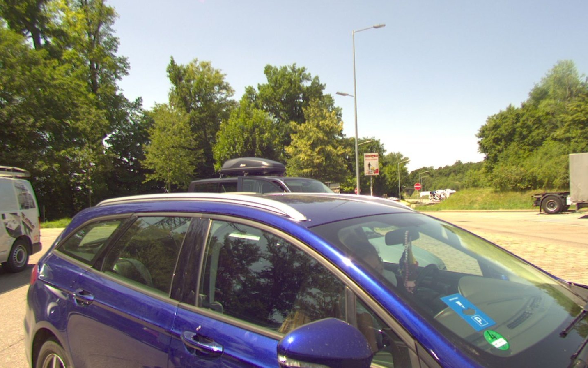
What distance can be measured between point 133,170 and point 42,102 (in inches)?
390

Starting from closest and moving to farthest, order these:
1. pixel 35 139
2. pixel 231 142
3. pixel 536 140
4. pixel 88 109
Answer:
pixel 35 139, pixel 88 109, pixel 231 142, pixel 536 140

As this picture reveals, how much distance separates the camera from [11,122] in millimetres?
26539

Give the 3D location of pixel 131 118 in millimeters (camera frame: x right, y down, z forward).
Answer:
(-15521, -6089, 39229)

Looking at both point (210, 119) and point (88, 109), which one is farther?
point (210, 119)

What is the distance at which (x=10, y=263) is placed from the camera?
27.2 ft

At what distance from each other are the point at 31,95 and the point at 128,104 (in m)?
17.1

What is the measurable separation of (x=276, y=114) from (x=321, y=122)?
48.5 m

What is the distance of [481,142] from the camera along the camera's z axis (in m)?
49.1

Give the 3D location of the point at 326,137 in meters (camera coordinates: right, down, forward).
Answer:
(1.94, -2.71, 24.65)

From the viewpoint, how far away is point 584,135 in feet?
117

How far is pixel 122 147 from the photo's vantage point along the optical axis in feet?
123

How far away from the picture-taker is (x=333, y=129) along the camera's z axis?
24.7m

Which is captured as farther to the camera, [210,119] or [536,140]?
[210,119]

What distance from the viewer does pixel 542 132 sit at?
44.8 metres

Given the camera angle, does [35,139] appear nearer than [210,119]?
Yes

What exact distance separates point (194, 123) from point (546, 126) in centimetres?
3977

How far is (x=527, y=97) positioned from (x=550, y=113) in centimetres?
1295

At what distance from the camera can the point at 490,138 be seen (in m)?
47.2

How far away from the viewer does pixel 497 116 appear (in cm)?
5009

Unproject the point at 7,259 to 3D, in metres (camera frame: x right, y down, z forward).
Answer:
(-5.59, 1.44, 7.97)

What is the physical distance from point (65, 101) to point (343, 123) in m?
19.3

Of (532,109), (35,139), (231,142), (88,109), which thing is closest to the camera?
(35,139)
